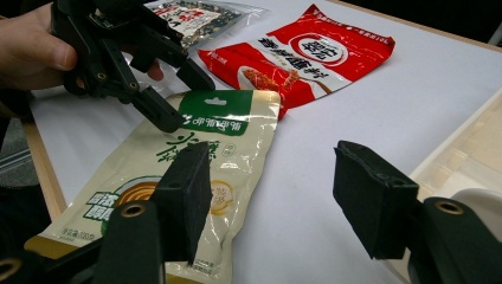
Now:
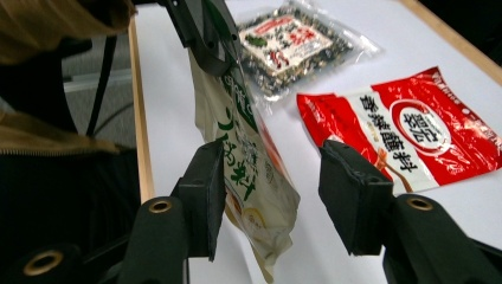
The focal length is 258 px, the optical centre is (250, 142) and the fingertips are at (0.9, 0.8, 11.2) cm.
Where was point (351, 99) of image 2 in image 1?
[250, 42]
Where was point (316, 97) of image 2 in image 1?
[217, 49]
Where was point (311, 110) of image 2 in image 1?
[215, 58]
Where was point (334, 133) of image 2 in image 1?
[241, 65]
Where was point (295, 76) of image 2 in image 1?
[192, 42]
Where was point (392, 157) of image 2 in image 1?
[303, 72]
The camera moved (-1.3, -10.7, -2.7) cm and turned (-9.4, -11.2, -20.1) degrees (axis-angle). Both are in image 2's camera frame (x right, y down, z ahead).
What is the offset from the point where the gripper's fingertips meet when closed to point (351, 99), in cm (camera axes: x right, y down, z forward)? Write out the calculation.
Match in image 1: (250, 42)
Lens distortion: small
Corrected for the turn = (250, 42) rotated by (9.4, 11.2, 20.1) degrees = (349, 2)
Parallax in y = 2 - 99 = -97 px
Pixels from centre = 2 - 142 = -140 px
Depth = (focal length * move down - pixels from centre * move ahead) / parallax = (258 * (-10.7) - (-140) * (-2.7)) / (-97) = (-2760.6 - 378) / (-97) = -3138.6 / (-97) = 32.4 cm
Right of the camera = (x - centre x) * depth / focal length = (351 - 250) * 32.4 / 258 = 12.7 cm
Down from the camera = (y - centre y) * depth / focal length = (99 - 142) * 32.4 / 258 = -5.4 cm
Offset = (right, down, depth) - fingertips = (12.7, -5.4, 32.4) - (0.9, 0.8, 11.2) = (11.8, -6.2, 21.2) cm
Between the fingers? no
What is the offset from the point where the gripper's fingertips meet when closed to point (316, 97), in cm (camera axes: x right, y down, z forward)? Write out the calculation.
Match in image 1: (217, 49)
Lens distortion: small
Corrected for the turn = (217, 49) rotated by (9.4, 11.2, 20.1) degrees = (311, 0)
Parallax in y = 0 - 97 = -97 px
Pixels from centre = 0 - 142 = -142 px
Depth = (focal length * move down - pixels from centre * move ahead) / parallax = (258 * (-10.7) - (-142) * (-2.7)) / (-97) = (-2760.6 - 383.4) / (-97) = -3144 / (-97) = 32.4 cm
Right of the camera = (x - centre x) * depth / focal length = (316 - 250) * 32.4 / 258 = 8.3 cm
Down from the camera = (y - centre y) * depth / focal length = (97 - 142) * 32.4 / 258 = -5.7 cm
Offset = (right, down, depth) - fingertips = (8.3, -5.7, 32.4) - (0.9, 0.8, 11.2) = (7.4, -6.5, 21.2) cm
Between the fingers? no
